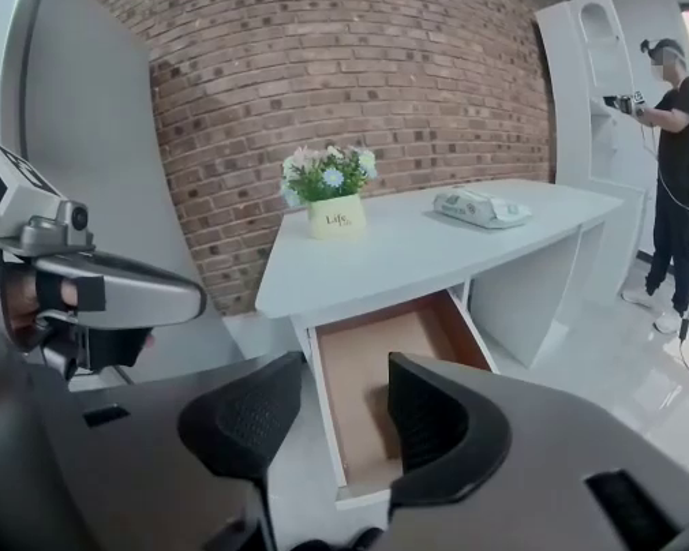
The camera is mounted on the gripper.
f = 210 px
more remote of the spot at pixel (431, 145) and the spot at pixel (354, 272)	The spot at pixel (431, 145).
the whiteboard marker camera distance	Can't see any whiteboard marker.
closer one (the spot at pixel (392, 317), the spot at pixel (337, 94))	The spot at pixel (392, 317).
